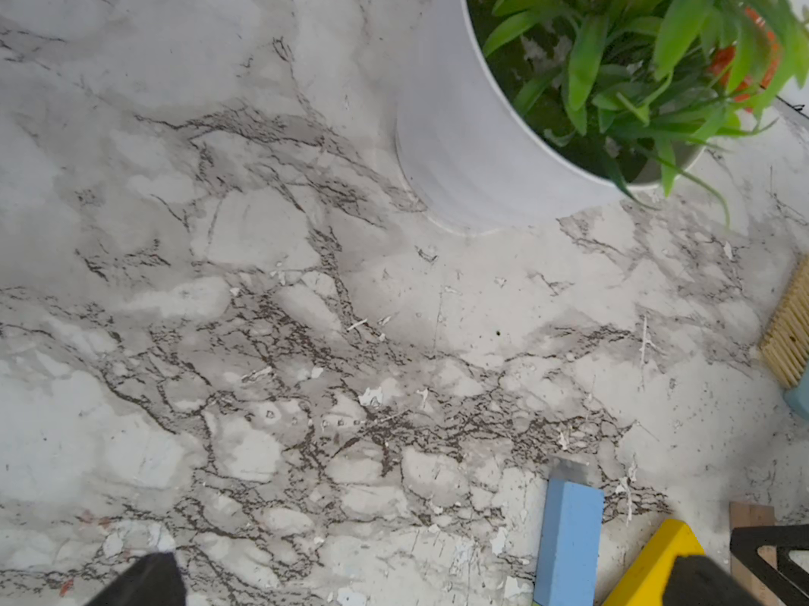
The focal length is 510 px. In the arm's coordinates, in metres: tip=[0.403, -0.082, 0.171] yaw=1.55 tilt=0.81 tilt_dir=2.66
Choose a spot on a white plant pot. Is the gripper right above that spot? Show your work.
White plant pot: pixel (491, 177)
Going straight down, the gripper lands at: (275, 481)
Error right in the image ~ 0.067 m
Error up in the image ~ 0.117 m
Image right, in the arm's axes = (cos(yaw), sin(yaw)) = (cos(1.55), sin(1.55)) = (0.021, 1.000)
Image up, in the arm's axes = (-sin(yaw), cos(yaw)) = (-1.000, 0.021)
Move = error right * image right + error up * image up = 0.067 * (0.021, 1.000) + 0.117 * (-1.000, 0.021) = (-0.116, 0.069) m
New position = tip + move = (0.403, -0.082) + (-0.116, 0.069) = (0.287, -0.013) m
Distance to move = sqrt((-0.116)**2 + 0.069**2) = 0.135 m
Lined up (within 0.02 m)? 0.135 >= 0.02, so no
